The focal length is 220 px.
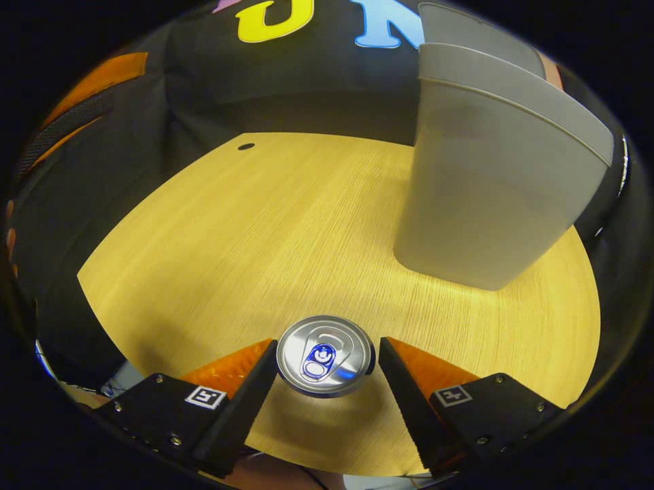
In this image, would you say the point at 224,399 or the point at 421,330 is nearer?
the point at 224,399

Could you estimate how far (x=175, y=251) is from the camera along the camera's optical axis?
0.945 ft

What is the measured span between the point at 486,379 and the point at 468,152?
0.154m

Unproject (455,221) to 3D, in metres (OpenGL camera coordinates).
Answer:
(0.111, 0.024, -0.164)

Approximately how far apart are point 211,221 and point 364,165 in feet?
1.027

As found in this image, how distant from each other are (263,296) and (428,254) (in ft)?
0.615

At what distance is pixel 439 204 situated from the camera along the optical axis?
16.0cm

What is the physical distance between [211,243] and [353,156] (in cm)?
34.4

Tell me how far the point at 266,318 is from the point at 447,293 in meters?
0.205

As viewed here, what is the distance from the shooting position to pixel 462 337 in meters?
0.180

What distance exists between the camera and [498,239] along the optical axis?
154 mm

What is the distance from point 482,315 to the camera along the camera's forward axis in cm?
19.4

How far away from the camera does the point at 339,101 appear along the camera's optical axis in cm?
44.6

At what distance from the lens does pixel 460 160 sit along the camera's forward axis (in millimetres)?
122

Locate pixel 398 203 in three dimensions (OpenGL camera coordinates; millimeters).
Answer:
(112, 74, -324)

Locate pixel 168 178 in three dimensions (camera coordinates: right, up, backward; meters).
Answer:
(-0.601, 0.293, -0.632)

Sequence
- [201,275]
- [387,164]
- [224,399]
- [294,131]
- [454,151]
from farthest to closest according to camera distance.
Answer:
[294,131], [387,164], [201,275], [454,151], [224,399]

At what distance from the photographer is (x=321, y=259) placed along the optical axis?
0.261 m

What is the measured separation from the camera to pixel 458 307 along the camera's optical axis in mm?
205

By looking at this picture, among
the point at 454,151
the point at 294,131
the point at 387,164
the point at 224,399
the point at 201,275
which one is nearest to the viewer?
the point at 224,399

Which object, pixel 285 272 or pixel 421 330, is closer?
pixel 421 330

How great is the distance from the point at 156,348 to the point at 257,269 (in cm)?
19.1

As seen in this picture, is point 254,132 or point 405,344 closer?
point 405,344
